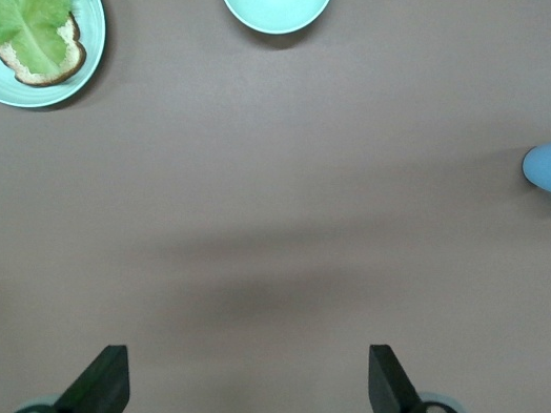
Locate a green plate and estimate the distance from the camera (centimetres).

<92, 17>, 50.0 centimetres

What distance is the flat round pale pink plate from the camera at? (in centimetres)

No flat round pale pink plate in view.

